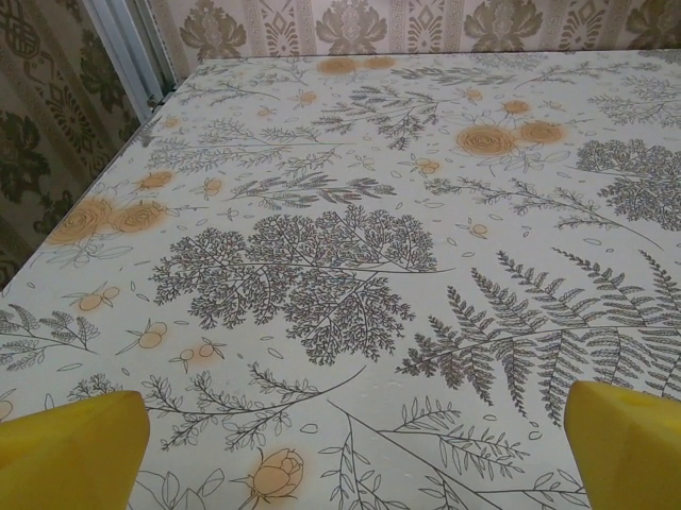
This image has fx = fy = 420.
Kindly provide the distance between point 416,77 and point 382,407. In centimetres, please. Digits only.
30.4
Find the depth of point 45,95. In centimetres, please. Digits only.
33.5
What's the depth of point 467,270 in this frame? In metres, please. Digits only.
0.215
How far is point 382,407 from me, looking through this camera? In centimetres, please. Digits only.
17.0
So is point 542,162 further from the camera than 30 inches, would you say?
no
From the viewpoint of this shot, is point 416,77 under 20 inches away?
yes
